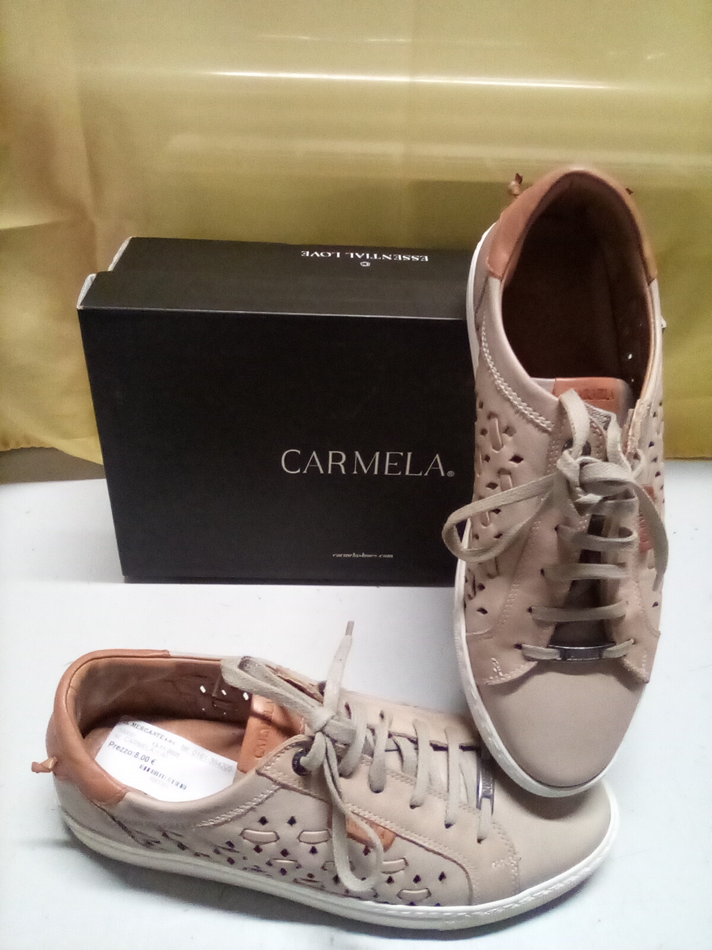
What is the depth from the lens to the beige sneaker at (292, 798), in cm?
36.0
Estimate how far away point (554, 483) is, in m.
0.296
